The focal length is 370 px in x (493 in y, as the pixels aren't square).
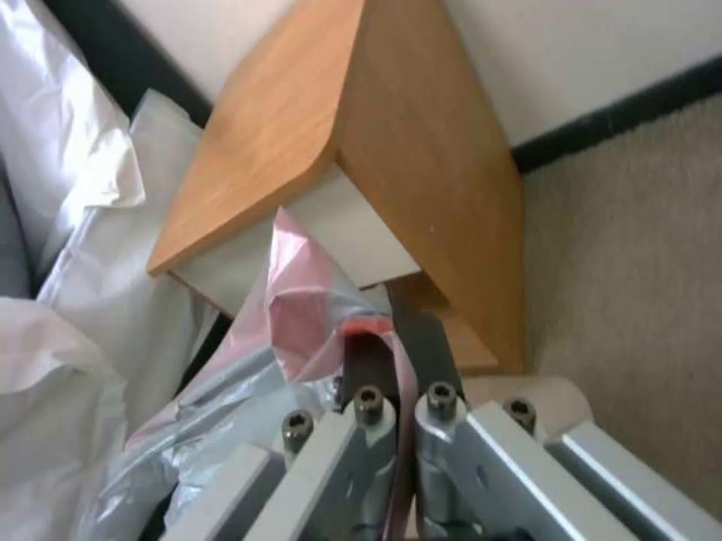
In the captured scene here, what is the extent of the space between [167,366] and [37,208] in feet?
0.989

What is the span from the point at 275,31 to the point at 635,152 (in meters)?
0.593

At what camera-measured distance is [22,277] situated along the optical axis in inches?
23.23

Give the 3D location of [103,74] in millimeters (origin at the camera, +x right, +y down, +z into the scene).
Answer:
(-468, -270, 654)

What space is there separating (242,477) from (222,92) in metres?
0.703

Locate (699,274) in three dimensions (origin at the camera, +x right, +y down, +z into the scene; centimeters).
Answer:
(44.4, 0.1, 48.0)

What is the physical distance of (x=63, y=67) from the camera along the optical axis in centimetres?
58.2

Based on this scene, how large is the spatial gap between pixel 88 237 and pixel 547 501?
67.8 cm

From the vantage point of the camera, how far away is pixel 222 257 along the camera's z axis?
18.48 inches

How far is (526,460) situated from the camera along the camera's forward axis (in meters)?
0.068

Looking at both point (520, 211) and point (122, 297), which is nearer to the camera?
point (122, 297)

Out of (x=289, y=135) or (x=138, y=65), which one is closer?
(x=289, y=135)

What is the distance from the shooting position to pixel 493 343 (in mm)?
516

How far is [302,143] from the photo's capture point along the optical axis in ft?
1.083

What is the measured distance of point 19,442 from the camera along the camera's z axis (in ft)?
1.377

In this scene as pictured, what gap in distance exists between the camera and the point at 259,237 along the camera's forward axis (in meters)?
0.418

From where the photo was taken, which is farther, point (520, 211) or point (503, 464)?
point (520, 211)
